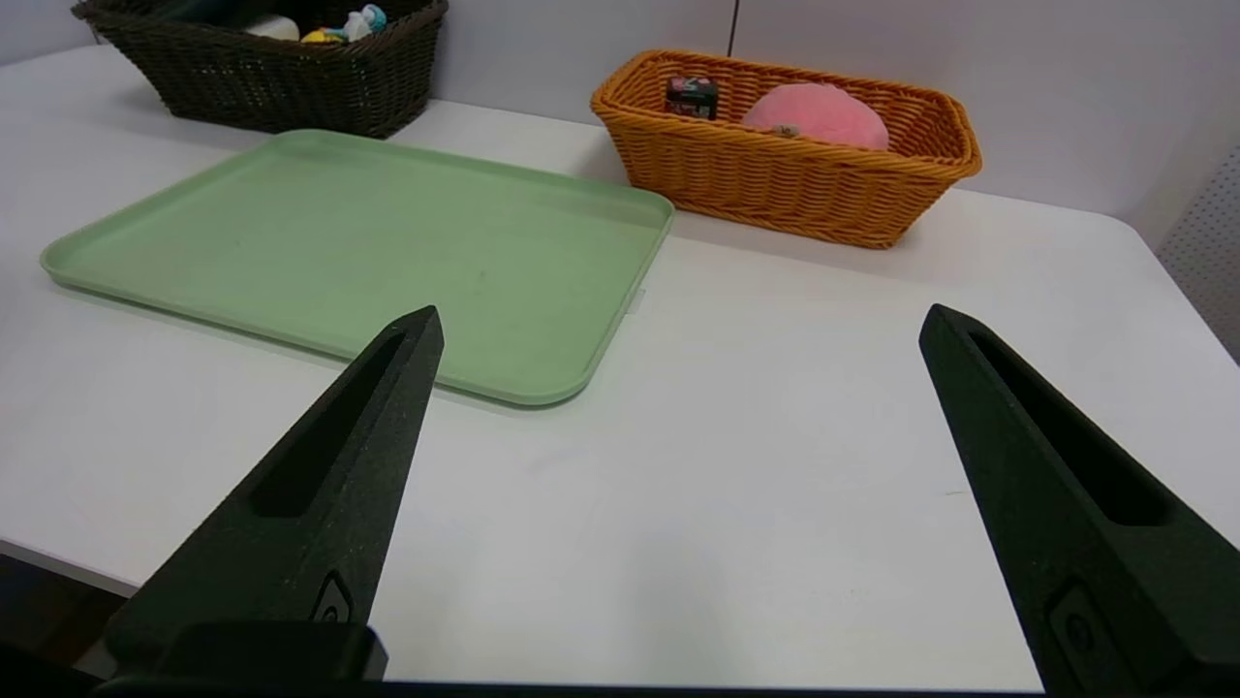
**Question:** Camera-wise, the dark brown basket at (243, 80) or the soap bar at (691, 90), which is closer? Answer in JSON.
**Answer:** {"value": "soap bar"}

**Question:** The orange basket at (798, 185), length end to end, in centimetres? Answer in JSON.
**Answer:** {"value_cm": 25.6}

